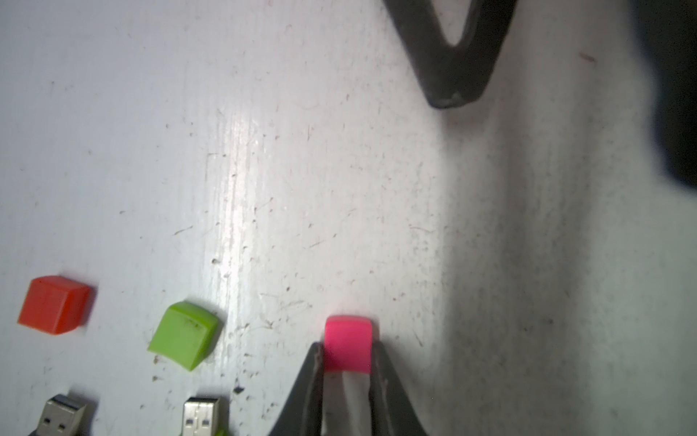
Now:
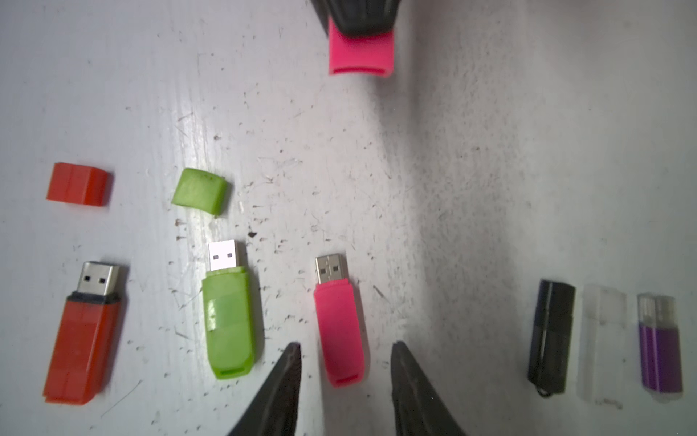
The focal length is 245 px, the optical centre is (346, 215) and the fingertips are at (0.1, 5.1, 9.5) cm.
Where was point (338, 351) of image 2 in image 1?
out of view
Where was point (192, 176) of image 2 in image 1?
[176, 319]
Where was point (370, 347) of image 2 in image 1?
out of view
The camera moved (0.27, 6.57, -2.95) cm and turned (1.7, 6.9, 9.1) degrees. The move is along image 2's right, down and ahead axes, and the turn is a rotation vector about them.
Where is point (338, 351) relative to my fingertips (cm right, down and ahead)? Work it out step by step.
Match in image 1: out of view, so can't triangulate
Estimated depth ≈ 11.2 cm
Right of the camera ≈ -0.4 cm
Down from the camera ≈ 5.8 cm
From the fingertips = (right, down, depth) − fingertips = (-0.4, 5.8, 11.2) − (0.1, 5.1, 9.5) = (-0.5, 0.7, 1.7) cm
Between the fingers? maybe
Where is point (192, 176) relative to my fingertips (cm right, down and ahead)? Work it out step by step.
Match in image 1: (176, 319)
Lens distortion: small
Without the rotation = (176, 319) rotated by (-1.7, -6.9, -9.1) degrees = (147, 369)
Disparity in y = 369 − 176 = 193 px
Pixels from centre = 369 − 215 = 154 px
Depth = (focal length × move down − pixels from centre × move ahead) ÷ disparity = (245 × 6.57 − 154 × (-2.95)) ÷ 193 = (1609.65 − (-454.3)) ÷ 193 = 2063.95 ÷ 193 = 10.7 cm
Right of the camera = (x − centre x) × depth ÷ focal length = (192 − 346) × 10.7 ÷ 245 = -6.7 cm
Down from the camera = (y − centre y) × depth ÷ focal length = (176 − 215) × 10.7 ÷ 245 = -1.7 cm
From the fingertips = (right, down, depth) − fingertips = (-6.7, -1.7, 10.7) − (0.1, 5.1, 9.5) = (-6.8, -6.8, 1.2) cm
Between the fingers? no
